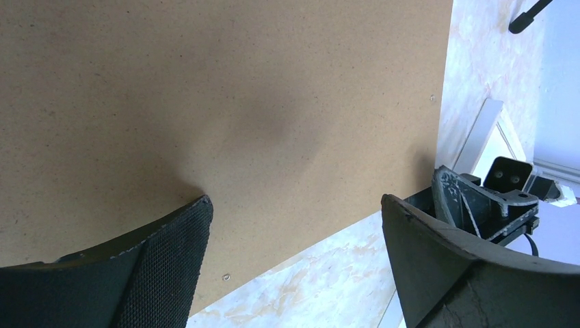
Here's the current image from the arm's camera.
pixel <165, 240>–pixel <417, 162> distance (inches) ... 10
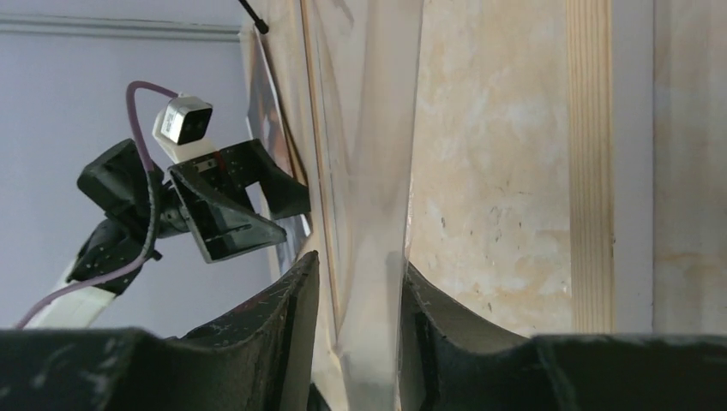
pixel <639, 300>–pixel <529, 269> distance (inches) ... 2
